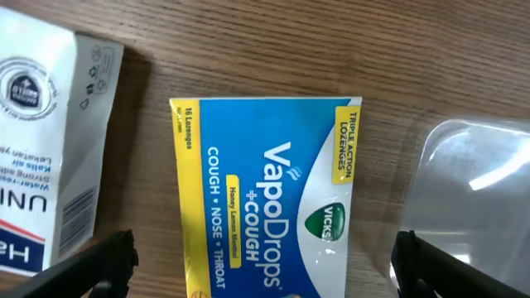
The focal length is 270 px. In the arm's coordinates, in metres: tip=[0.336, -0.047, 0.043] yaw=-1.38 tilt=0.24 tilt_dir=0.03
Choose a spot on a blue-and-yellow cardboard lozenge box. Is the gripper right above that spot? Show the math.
Blue-and-yellow cardboard lozenge box: at (266, 148)
Going straight down, the gripper lands at: (261, 212)
Error right in the image ≈ 0.002 m
Error up in the image ≈ 0.029 m
Image right, in the arm's axes = (cos(yaw), sin(yaw)) = (cos(-1.38), sin(-1.38)) = (0.190, -0.982)
Image up, in the arm's axes = (-sin(yaw), cos(yaw)) = (0.982, 0.190)
Move = error right × image right + error up × image up = 0.002 × (0.190, -0.982) + 0.029 × (0.982, 0.190) = (0.029, 0.004) m
New position = tip + move = (0.336, -0.047) + (0.029, 0.004) = (0.365, -0.043) m
Length of the move = √(0.029² + 0.004²) = 0.029 m
Lined up (within 0.02 m)? 0.029 ≥ 0.02, so no
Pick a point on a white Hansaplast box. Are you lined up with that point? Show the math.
White Hansaplast box: at (60, 64)
Going straight down, the gripper lands at: (261, 212)
Error right in the image ≈ -0.073 m
Error up in the image ≈ 0.062 m
Image right, in the arm's axes = (cos(yaw), sin(yaw)) = (cos(-1.38), sin(-1.38)) = (0.190, -0.982)
Image up, in the arm's axes = (-sin(yaw), cos(yaw)) = (0.982, 0.190)
Move = error right × image right + error up × image up = -0.073 × (0.190, -0.982) + 0.062 × (0.982, 0.190) = (0.047, 0.083) m
New position = tip + move = (0.336, -0.047) + (0.047, 0.083) = (0.383, 0.036) m
Length of the move = √(0.047² + 0.083²) = 0.095 m
Lined up (within 0.02 m)? 0.095 ≥ 0.02, so no
